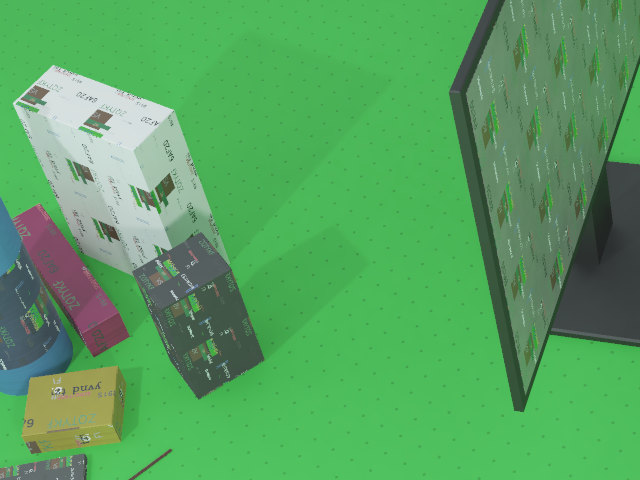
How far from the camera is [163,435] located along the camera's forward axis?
61.72 inches

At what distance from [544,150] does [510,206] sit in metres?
0.090

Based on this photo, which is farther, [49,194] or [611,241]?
[49,194]

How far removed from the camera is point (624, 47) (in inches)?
60.36

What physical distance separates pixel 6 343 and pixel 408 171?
44.5cm

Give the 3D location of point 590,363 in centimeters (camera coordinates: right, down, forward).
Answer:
(24.2, 11.1, 152.2)

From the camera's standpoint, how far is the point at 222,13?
6.500 ft

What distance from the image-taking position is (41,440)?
1.569 meters

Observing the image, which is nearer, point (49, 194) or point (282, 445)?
point (282, 445)

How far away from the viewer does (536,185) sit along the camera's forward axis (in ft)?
4.296

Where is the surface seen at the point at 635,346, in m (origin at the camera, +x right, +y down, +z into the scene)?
(0.282, 0.095, 1.522)

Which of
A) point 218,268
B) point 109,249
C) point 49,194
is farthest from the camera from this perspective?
point 49,194

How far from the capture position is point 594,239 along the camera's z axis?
1560mm

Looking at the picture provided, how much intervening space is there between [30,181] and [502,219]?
0.762 metres

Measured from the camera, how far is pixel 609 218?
160.3 cm

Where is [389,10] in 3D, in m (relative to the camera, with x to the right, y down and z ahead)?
(0.079, -0.259, 1.921)

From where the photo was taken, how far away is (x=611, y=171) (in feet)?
5.461

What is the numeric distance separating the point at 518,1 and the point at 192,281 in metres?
0.445

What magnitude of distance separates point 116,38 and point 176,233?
45.3cm

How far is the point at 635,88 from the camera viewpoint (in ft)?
5.748

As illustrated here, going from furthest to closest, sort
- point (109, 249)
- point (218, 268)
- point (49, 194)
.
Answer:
point (49, 194), point (109, 249), point (218, 268)

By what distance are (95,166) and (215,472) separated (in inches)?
12.14

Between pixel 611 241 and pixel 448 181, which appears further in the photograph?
pixel 448 181
